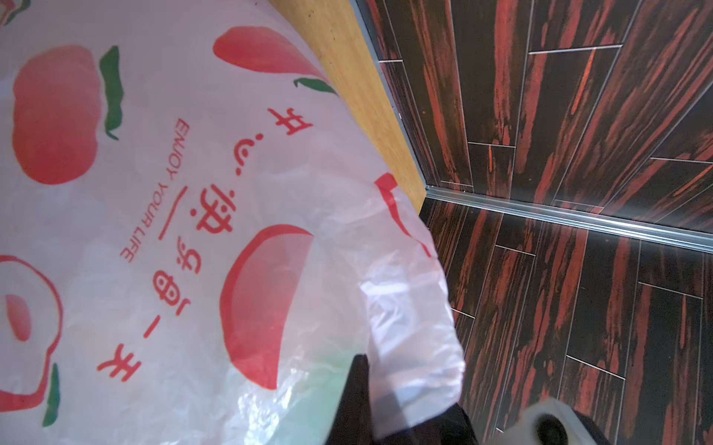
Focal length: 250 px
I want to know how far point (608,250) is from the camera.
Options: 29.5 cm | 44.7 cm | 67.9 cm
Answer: 67.9 cm
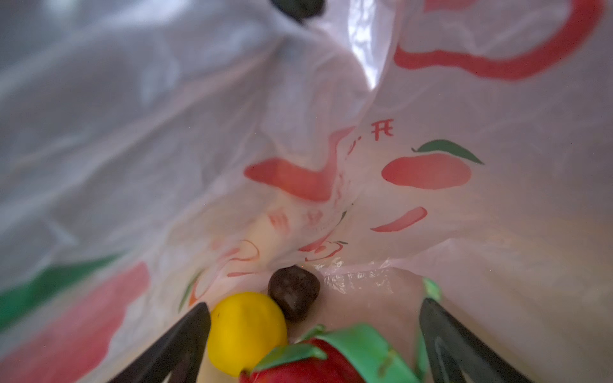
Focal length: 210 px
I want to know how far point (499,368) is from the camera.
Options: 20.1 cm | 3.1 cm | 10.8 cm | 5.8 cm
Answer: 5.8 cm
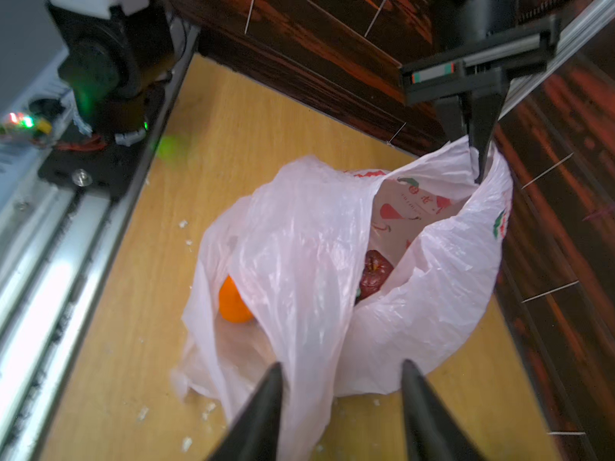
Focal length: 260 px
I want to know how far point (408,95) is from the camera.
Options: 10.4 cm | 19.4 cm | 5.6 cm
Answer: 19.4 cm
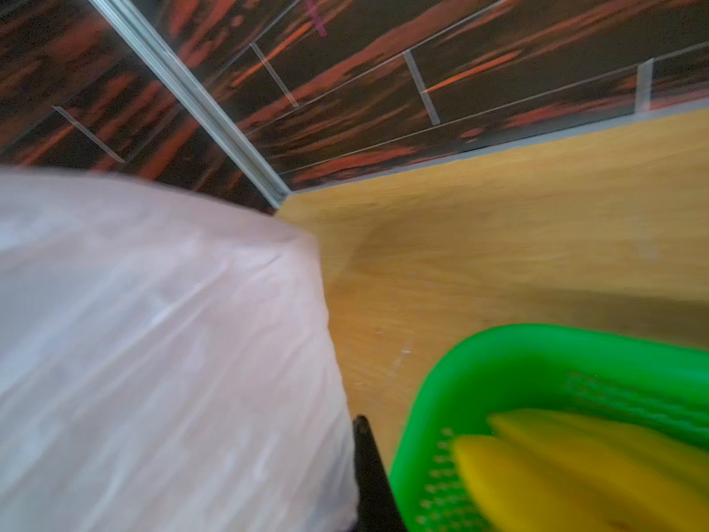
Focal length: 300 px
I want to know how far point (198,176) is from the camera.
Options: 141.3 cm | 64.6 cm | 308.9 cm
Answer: 64.6 cm
